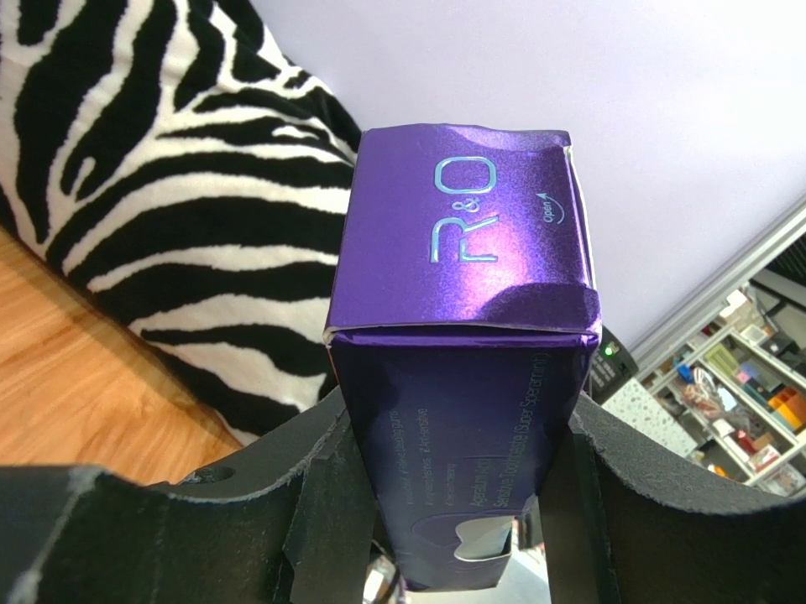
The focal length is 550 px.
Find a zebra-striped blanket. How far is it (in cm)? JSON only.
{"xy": [150, 145], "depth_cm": 52.5}
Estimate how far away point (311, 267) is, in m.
0.58
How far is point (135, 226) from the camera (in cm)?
52.8
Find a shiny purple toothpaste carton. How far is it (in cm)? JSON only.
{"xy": [464, 328], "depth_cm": 8.2}
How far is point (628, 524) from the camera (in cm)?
6.8
